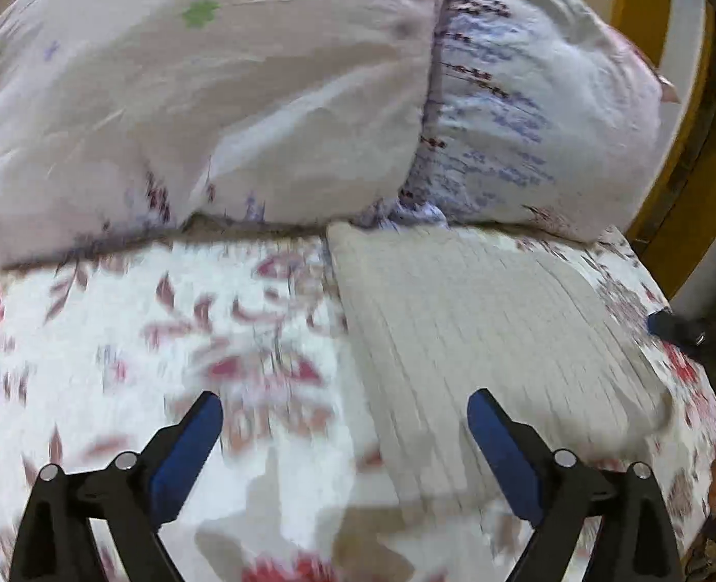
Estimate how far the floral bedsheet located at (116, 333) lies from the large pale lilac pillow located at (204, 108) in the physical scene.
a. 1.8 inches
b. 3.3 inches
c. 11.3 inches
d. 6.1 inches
d
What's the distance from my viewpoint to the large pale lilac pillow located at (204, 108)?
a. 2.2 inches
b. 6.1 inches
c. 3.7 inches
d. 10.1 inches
b
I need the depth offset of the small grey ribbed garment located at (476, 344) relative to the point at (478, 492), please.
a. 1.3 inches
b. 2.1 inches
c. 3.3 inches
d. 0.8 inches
b
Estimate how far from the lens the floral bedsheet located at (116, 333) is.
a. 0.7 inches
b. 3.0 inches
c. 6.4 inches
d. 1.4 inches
c
